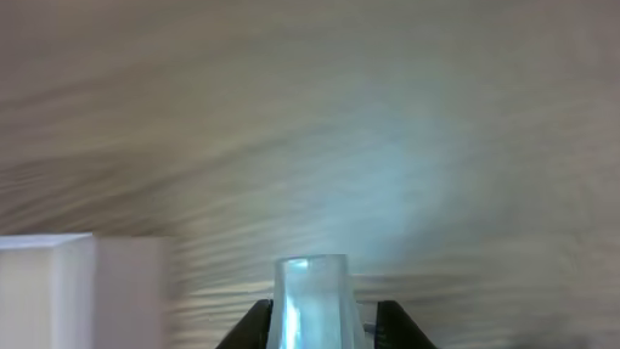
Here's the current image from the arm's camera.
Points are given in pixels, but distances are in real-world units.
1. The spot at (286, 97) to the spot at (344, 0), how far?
Just about 10.1 cm.
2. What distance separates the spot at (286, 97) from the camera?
It's roughly 34.5 cm from the lens.
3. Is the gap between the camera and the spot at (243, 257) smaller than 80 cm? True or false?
True.
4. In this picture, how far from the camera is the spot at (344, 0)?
Somewhere near 34.9 cm.
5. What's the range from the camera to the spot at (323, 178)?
It's 32.7 cm away.
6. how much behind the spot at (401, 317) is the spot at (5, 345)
By about 27.9 cm.
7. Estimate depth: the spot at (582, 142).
Around 29.2 cm.
